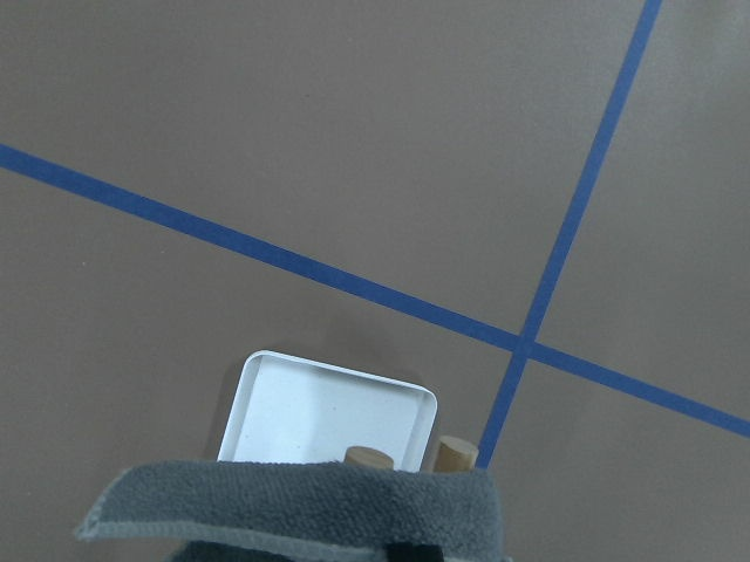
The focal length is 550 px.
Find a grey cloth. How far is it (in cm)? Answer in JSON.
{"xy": [332, 512], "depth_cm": 15.2}
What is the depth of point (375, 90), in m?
0.28
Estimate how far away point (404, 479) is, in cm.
16.0
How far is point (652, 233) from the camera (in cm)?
32.5
